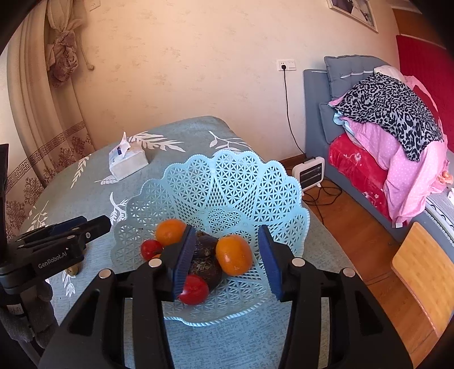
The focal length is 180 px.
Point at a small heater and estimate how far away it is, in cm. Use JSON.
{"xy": [309, 172], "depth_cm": 117.8}
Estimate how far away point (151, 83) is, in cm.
90.9
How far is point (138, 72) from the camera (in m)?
0.839
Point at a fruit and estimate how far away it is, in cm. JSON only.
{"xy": [234, 254], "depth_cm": 14.8}
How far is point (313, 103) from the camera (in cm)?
117.5
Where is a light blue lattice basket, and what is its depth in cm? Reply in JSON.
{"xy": [230, 192], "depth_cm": 24.2}
